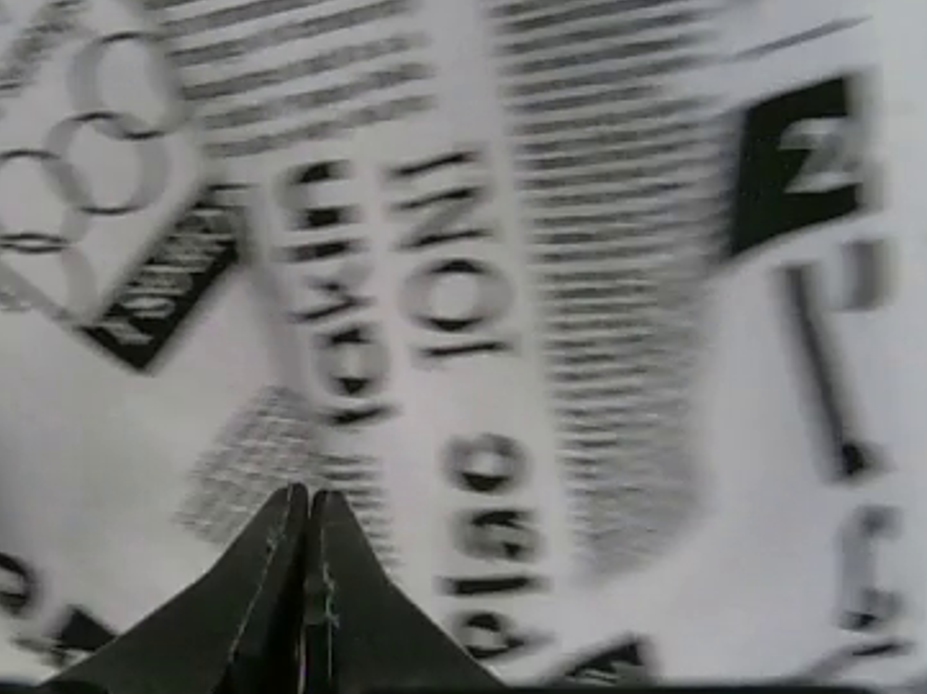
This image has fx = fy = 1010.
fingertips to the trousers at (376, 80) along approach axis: 4 in
